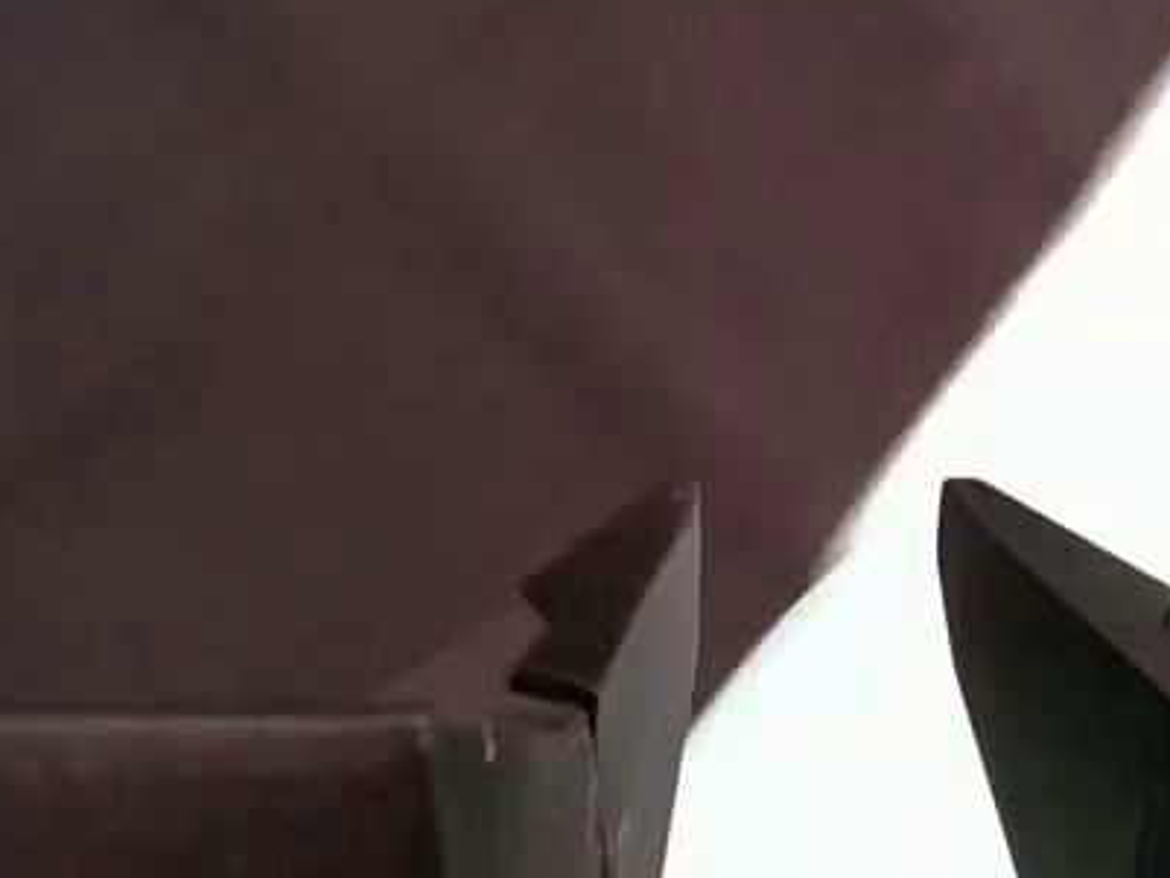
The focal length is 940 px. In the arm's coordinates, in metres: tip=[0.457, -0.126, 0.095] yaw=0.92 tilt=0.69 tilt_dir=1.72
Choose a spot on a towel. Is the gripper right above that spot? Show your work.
Towel: pixel (366, 208)
Where the gripper would land: (582, 497)
Offset right in the picture: about -0.041 m
Offset up in the picture: about 0.048 m
Picture right, in the arm's axes = (cos(yaw), sin(yaw)) = (cos(0.92), sin(0.92)) = (0.606, 0.796)
Picture up, in the arm's axes = (-sin(yaw), cos(yaw)) = (-0.796, 0.606)
Move = offset right * picture right + offset up * picture up = -0.041 * (0.606, 0.796) + 0.048 * (-0.796, 0.606) = (-0.063, -0.004) m
Target = tip + move = (0.457, -0.126) + (-0.063, -0.004) = (0.394, -0.130) m
Distance to move = sqrt((-0.063)^2 + (-0.004)^2) = 0.063 m
Lined up (within 0.02 m)? 0.063 >= 0.02, so no
